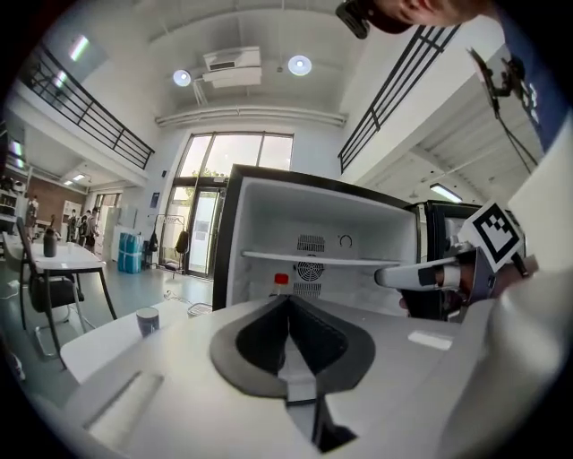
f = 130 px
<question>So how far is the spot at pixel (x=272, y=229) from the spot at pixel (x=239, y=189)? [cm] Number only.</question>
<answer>21.5</answer>
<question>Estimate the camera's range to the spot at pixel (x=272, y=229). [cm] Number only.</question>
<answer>39.5</answer>
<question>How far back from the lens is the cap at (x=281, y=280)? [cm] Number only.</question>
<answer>26.8</answer>
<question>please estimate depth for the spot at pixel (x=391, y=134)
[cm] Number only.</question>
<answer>127.8</answer>
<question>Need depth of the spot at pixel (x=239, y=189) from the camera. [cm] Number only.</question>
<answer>19.1</answer>
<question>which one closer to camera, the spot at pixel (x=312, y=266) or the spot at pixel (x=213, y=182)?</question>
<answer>spot at pixel (x=312, y=266)</answer>
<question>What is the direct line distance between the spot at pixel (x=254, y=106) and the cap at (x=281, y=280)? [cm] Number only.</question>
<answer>444.5</answer>
